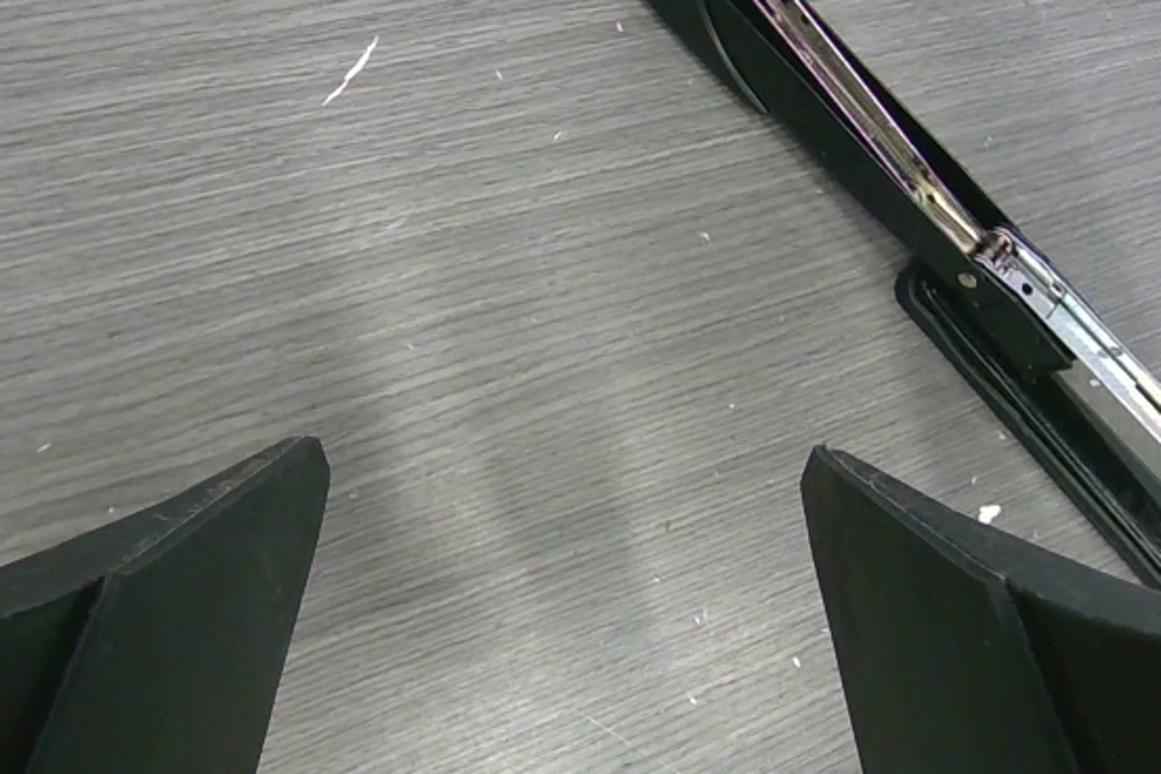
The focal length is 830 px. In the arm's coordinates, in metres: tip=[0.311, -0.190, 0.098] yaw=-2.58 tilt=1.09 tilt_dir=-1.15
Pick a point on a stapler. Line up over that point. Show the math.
Stapler: pixel (1065, 384)
Spot straight below the gripper: (487, 481)
Offset right in the image ~ 0.175 m
Offset up in the image ~ 0.032 m
Image right, in the arm's axes = (cos(yaw), sin(yaw)) = (cos(-2.58), sin(-2.58)) = (-0.846, -0.533)
Image up, in the arm's axes = (-sin(yaw), cos(yaw)) = (0.533, -0.846)
Move = offset right * image right + offset up * image up = 0.175 * (-0.846, -0.533) + 0.032 * (0.533, -0.846) = (-0.131, -0.120) m
Goal = tip + move = (0.311, -0.190) + (-0.131, -0.120) = (0.180, -0.310) m
Distance to move = sqrt((-0.131)**2 + (-0.120)**2) = 0.178 m
Lined up before the move (within 0.02 m)? 0.178 >= 0.02, so no
